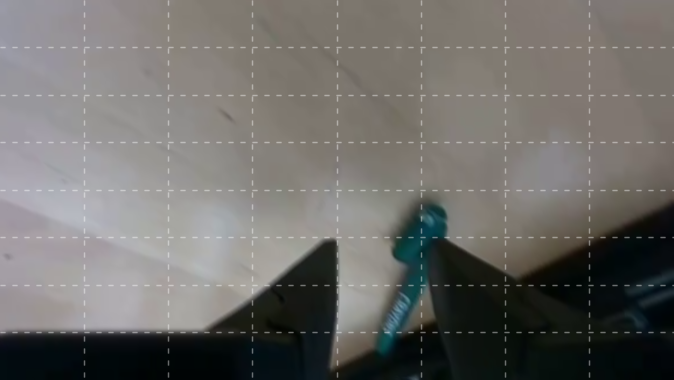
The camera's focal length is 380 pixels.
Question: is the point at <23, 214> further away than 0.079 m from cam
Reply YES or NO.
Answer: YES.

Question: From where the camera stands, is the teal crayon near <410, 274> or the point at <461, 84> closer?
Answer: Closer: the point at <461, 84>

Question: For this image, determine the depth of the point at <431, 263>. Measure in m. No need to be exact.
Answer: Close to 0.10 m.

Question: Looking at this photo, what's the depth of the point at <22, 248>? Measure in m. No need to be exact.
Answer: Somewhere near 0.12 m.

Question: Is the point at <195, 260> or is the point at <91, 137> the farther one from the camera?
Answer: The more distant is the point at <195, 260>.

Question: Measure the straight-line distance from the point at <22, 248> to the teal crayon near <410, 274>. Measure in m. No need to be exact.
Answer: Somewhere around 0.13 m.

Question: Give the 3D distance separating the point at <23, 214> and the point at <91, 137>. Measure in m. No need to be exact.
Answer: That's roughly 0.04 m.

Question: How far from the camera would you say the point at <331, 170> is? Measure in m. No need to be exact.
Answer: 0.11 m.

